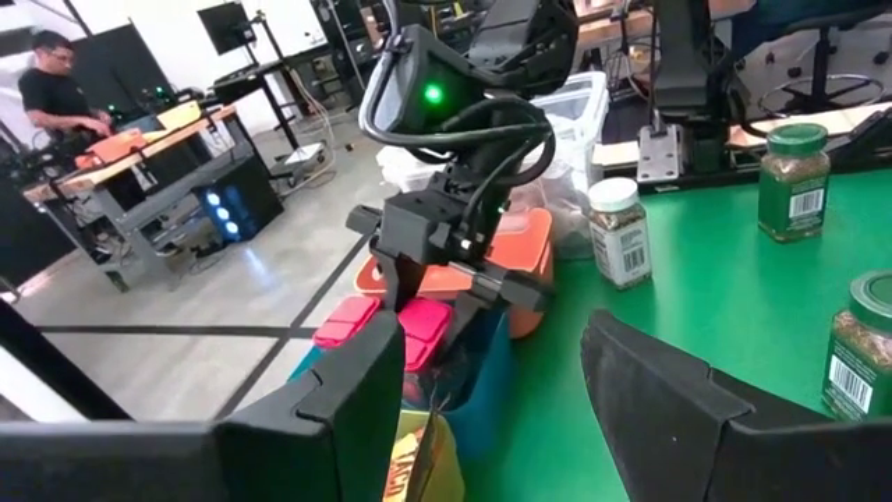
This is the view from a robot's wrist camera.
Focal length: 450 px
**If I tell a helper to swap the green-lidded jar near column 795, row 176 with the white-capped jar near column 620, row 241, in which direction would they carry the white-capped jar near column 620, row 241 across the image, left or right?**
Right

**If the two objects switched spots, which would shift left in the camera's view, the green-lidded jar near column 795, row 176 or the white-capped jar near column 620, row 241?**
The green-lidded jar

